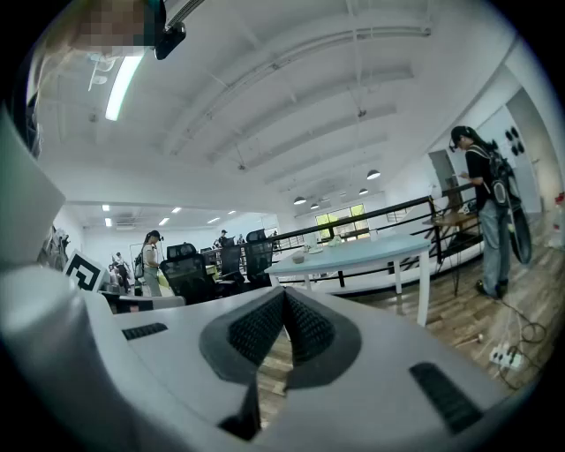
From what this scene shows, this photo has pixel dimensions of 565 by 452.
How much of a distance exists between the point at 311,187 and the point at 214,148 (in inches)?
179.81

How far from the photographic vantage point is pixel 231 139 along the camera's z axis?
3.01 meters

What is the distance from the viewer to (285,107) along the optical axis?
2399 millimetres

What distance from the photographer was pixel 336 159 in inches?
188.93

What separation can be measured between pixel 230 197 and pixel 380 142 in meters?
5.77

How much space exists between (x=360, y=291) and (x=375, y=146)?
5.23 metres

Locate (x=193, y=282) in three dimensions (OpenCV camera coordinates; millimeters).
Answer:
(-1006, 658, 1261)

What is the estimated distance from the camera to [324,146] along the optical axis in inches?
165.10

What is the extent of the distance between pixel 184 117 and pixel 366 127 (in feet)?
15.82

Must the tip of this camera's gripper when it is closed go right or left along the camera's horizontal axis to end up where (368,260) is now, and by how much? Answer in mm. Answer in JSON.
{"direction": "right", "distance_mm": 516}

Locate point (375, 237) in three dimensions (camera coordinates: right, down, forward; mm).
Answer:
(796, 127, 1023)

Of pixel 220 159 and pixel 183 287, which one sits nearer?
pixel 183 287

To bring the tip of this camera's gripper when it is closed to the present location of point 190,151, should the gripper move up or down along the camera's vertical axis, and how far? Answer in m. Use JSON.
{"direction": "up", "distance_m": 1.911}

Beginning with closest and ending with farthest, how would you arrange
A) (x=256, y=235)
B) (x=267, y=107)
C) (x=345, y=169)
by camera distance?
(x=256, y=235) < (x=267, y=107) < (x=345, y=169)

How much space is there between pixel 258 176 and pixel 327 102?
370.0 centimetres

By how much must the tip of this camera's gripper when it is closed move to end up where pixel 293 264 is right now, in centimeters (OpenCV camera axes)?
(8.5, 27.3, 92.6)

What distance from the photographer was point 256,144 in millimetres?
3477

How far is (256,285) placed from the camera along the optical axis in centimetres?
164.2

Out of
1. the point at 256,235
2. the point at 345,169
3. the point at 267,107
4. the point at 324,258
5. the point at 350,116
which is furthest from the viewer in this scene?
the point at 345,169

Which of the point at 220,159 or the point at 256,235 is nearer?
the point at 256,235

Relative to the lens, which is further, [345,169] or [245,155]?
[345,169]

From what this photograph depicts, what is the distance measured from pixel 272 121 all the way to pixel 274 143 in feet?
3.54

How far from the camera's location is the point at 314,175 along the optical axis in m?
5.79

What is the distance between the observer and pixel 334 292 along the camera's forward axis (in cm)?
155.4

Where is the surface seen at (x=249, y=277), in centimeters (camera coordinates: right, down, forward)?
(-47.0, 74.6, 172.8)

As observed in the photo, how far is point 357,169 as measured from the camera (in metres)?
5.27

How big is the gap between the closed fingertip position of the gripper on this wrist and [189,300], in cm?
164.2
